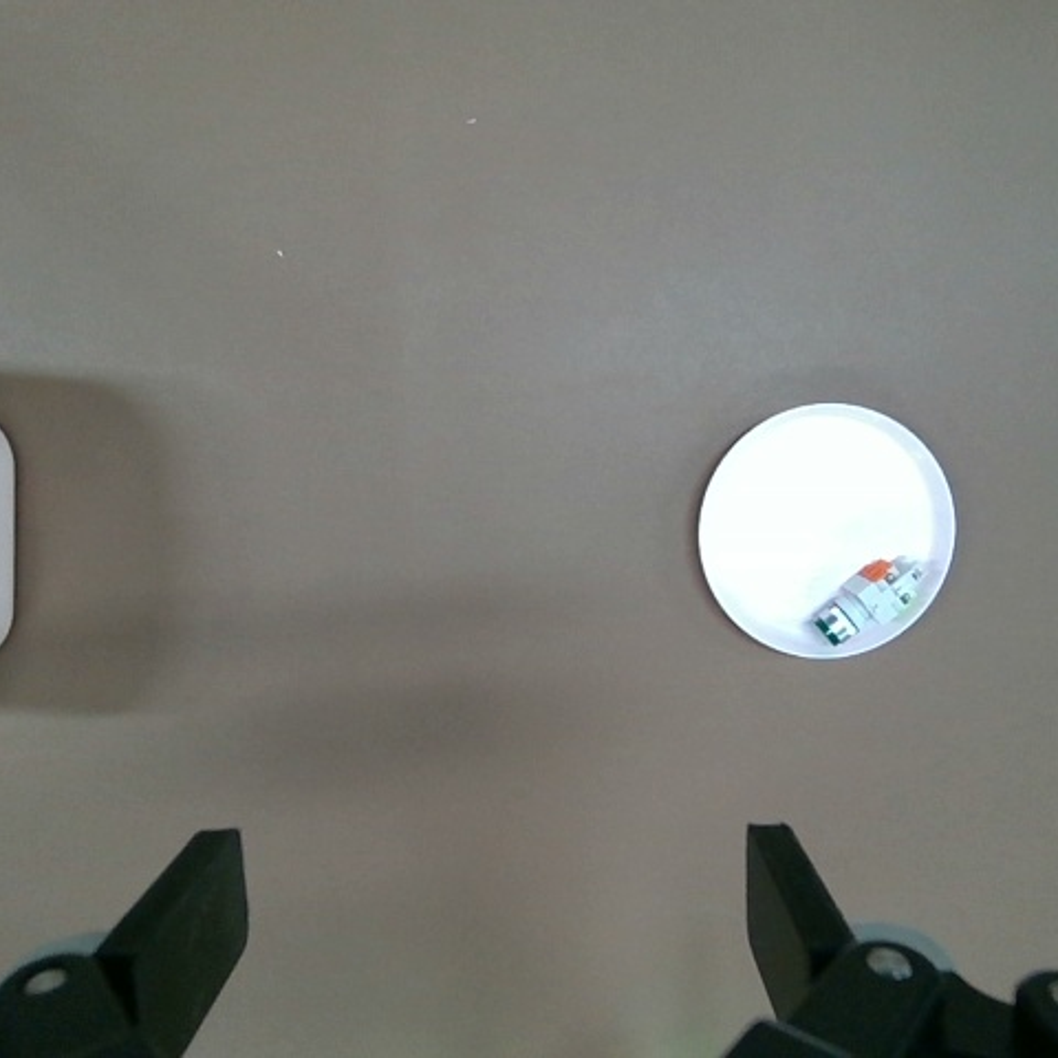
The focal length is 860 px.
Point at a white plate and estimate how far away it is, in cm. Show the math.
Location: (827, 490)
Edge pixels: (699, 531), (955, 531)
Span in pixels = 955 - 699 = 256 px
Real span ≈ 18.4 cm
Distance from the camera = focal length × real span / span in pixels = 860 × 18.4 / 256 = 61.8 cm
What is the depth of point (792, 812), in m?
0.65
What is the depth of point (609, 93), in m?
0.60
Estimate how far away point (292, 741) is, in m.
0.65
